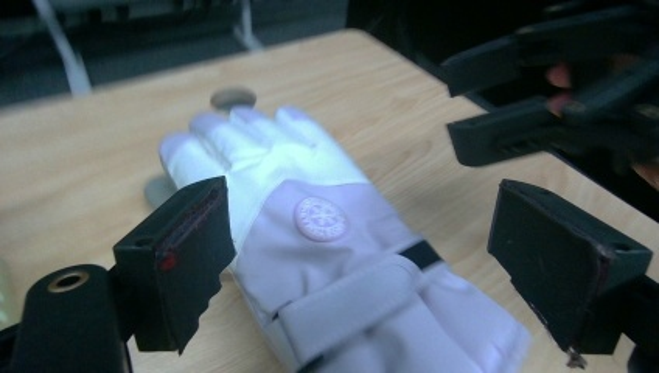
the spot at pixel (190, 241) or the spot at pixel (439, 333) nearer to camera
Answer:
the spot at pixel (190, 241)
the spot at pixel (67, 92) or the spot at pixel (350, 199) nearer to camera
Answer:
the spot at pixel (350, 199)
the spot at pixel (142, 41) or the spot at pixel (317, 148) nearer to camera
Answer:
the spot at pixel (317, 148)
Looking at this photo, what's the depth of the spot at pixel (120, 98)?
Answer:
roughly 35.7 centimetres
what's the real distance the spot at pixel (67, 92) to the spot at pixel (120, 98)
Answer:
roughly 120.8 centimetres
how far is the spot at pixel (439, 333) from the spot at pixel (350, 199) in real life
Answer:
roughly 8.6 centimetres
